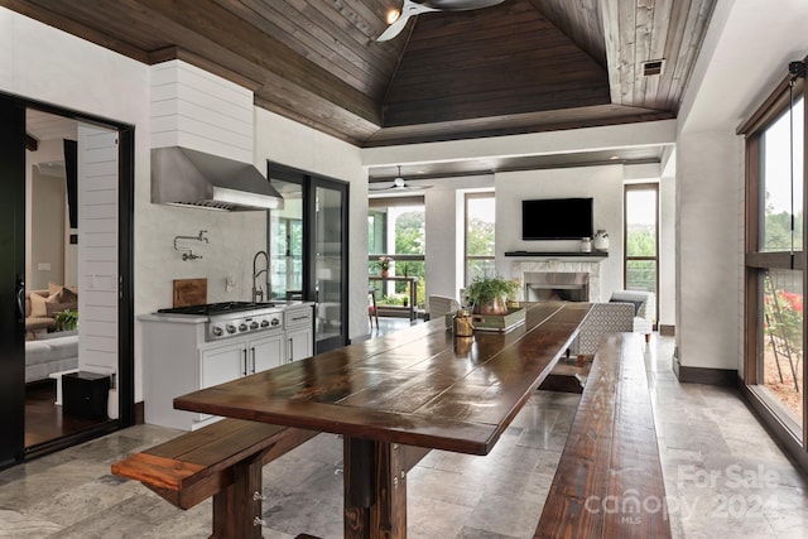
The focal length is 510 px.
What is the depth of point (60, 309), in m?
6.707
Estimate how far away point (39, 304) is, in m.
6.715
